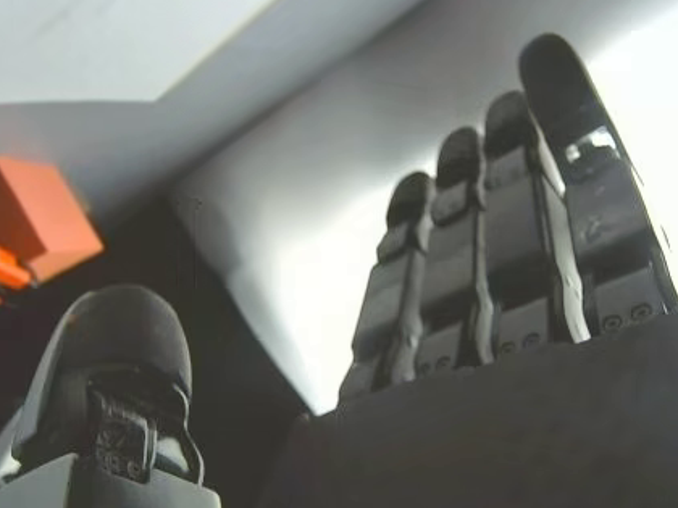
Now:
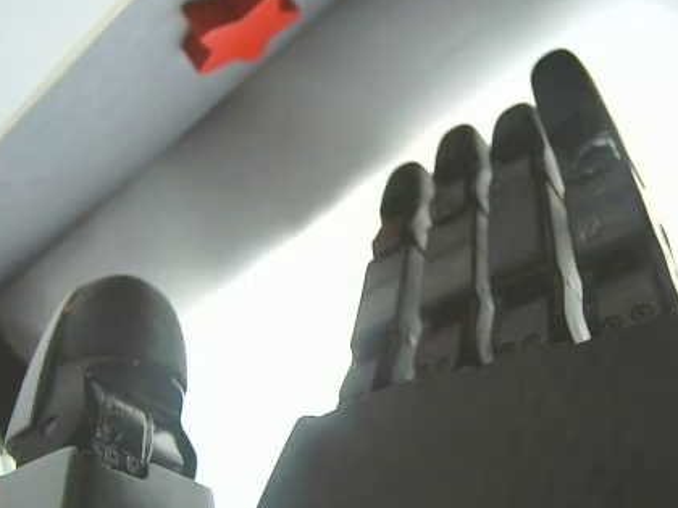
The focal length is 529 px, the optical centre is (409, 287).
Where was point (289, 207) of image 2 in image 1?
[465, 111]
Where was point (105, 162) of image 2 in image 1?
[316, 49]
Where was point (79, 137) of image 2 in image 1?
[314, 16]
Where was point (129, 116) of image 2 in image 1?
[353, 3]
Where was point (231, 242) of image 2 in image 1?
[404, 142]
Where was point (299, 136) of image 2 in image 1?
[486, 41]
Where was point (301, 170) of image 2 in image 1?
[482, 74]
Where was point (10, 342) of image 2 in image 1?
[189, 221]
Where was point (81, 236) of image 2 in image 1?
[269, 126]
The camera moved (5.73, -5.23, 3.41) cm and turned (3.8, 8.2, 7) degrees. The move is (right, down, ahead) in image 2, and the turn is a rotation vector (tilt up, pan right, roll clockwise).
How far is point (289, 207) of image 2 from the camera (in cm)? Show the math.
Match in image 1: (465, 111)
Lens distortion: small
Corrected for the turn = (465, 111) rotated by (-3.8, -8.2, -7) degrees = (370, 149)
Parallax in x = 370 - 289 = 81 px
Pixels from centre = 370 - 409 = -39 px
Depth = (focal length * move right - pixels from centre * move ahead) / parallax = (529 * 5.73 - (-39) * 3.41) / 81 = (3031.17 - (-132.99)) / 81 = 3164.16 / 81 = 39.1 cm
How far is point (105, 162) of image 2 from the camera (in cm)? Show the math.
Match in image 1: (316, 49)
Lens distortion: small
Corrected for the turn = (316, 49) rotated by (-3.8, -8.2, -7) degrees = (212, 99)
Parallax in x = 212 - 105 = 107 px
Pixels from centre = 212 - 409 = -197 px
Depth = (focal length * move right - pixels from centre * move ahead) / parallax = (529 * 5.73 - (-197) * 3.41) / 107 = (3031.17 - (-671.77)) / 107 = 3702.94 / 107 = 34.6 cm
